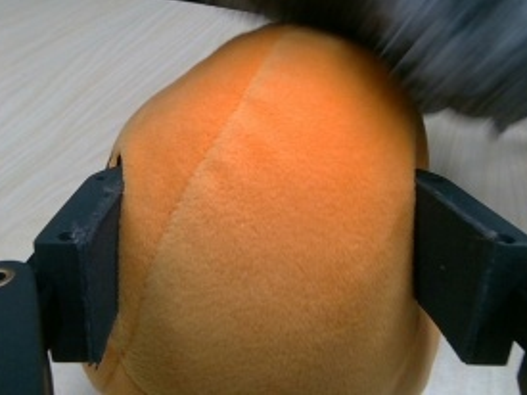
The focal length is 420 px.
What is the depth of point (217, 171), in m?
0.08
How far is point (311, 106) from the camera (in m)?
0.08
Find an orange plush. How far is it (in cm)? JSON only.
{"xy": [269, 152], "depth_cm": 7.8}
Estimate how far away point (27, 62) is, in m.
0.38
